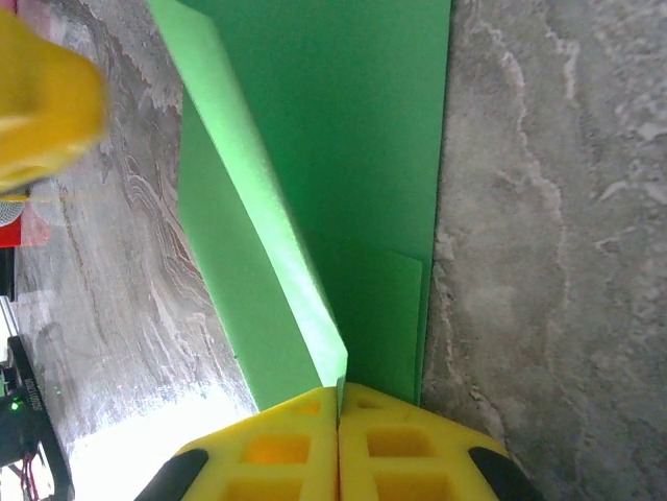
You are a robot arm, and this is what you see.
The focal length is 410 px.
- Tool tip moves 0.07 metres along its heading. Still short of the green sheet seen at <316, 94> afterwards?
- No
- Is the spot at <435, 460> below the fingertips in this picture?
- Yes
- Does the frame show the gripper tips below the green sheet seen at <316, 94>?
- Yes
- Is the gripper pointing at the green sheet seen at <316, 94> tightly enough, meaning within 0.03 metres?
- No
